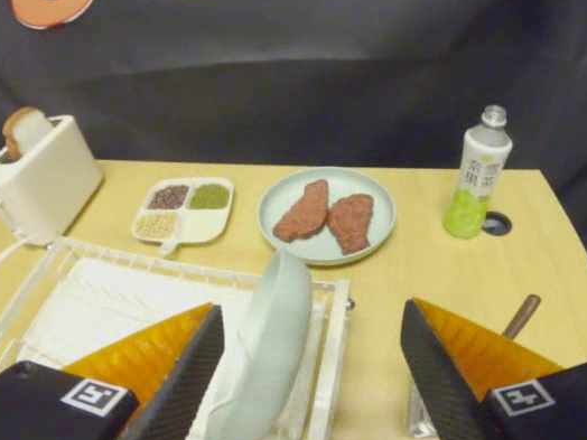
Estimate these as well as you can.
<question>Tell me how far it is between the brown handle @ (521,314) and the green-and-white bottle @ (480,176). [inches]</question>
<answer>The estimated distance from the green-and-white bottle @ (480,176) to the brown handle @ (521,314) is 8.7 inches.</answer>
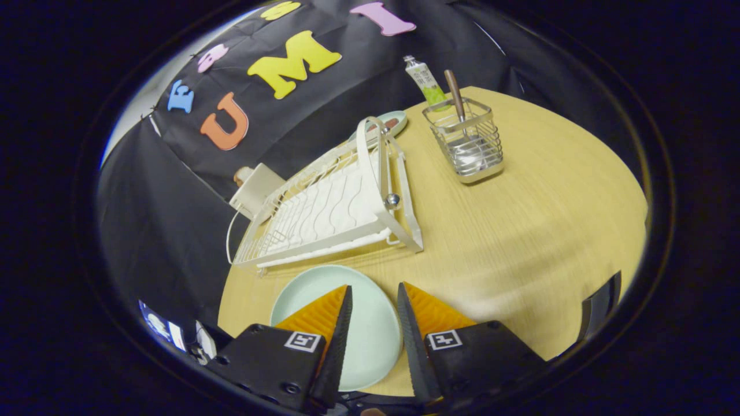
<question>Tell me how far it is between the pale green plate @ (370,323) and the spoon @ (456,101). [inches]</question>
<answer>The estimated distance from the spoon @ (456,101) to the pale green plate @ (370,323) is 12.8 inches.</answer>
